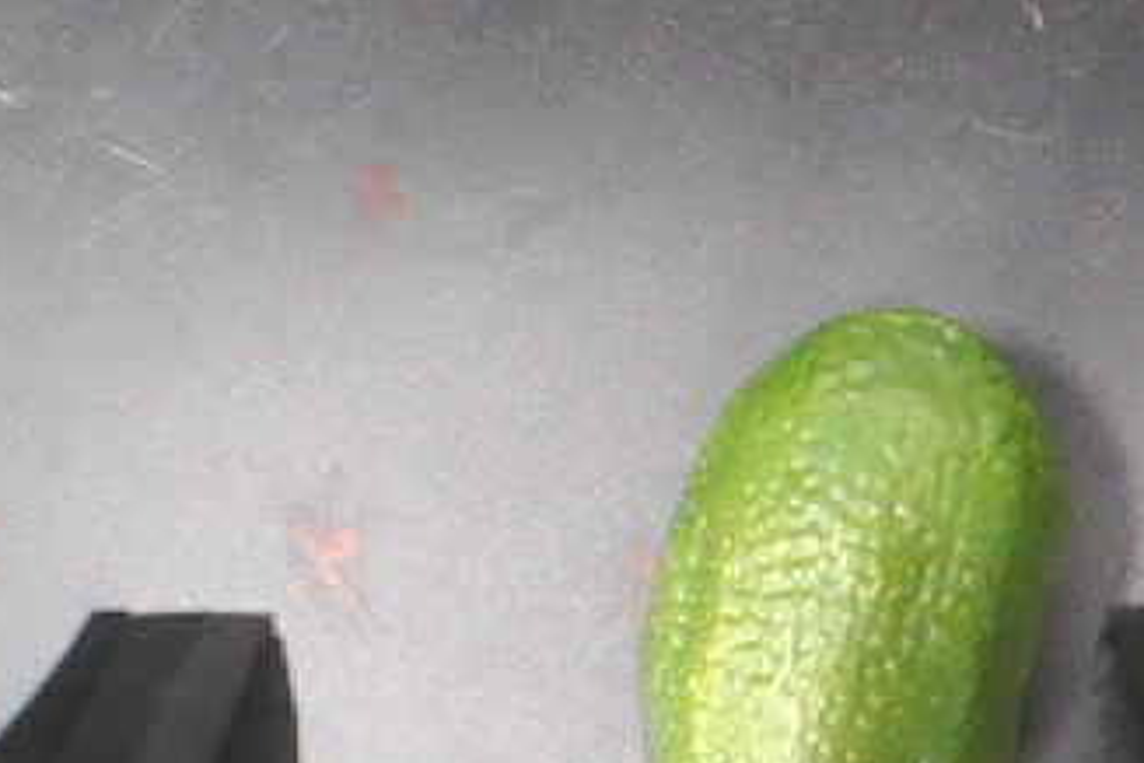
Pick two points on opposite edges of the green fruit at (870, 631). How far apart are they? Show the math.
Physical size ≈ 4.9 cm
Edges: (660, 585), (1029, 667)
Size in pixels = √((1029 − 660)² + (667 − 585)²) = 378 px
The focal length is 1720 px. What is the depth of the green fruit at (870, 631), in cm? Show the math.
Distance from the camera = focal length × physical size ÷ size in pixels = 1720 × 4.9 ÷ 378 = 22.3 cm
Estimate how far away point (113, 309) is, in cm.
29.4
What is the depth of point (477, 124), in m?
0.29
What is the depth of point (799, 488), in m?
0.22
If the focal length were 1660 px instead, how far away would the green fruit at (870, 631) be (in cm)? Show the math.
Distance from the camera = focal length × physical size ÷ size in pixels = 1660 × 4.9 ÷ 378 = 21.5 cm
